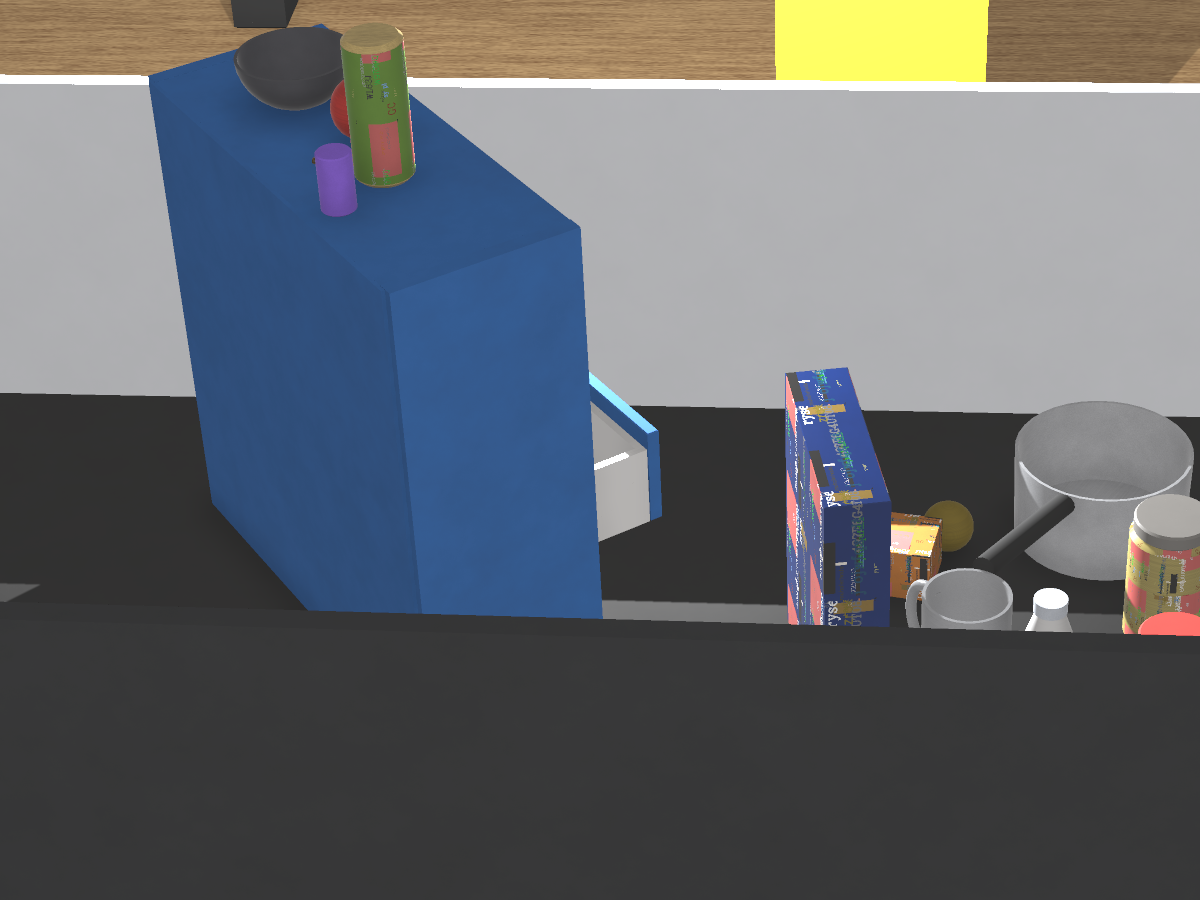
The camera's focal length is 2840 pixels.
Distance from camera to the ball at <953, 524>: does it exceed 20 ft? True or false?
false
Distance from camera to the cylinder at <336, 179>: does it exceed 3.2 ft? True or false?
true
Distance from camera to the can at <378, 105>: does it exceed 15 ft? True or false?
false
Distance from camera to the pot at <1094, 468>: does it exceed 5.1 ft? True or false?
true
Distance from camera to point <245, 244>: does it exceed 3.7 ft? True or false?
true
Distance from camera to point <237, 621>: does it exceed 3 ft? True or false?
true
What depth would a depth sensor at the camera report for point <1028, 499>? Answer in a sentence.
The estimated depth of point <1028, 499> from the camera is 8.9 ft.
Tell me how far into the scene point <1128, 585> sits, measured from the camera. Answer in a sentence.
The camera is separated from point <1128, 585> by 8.5 ft.
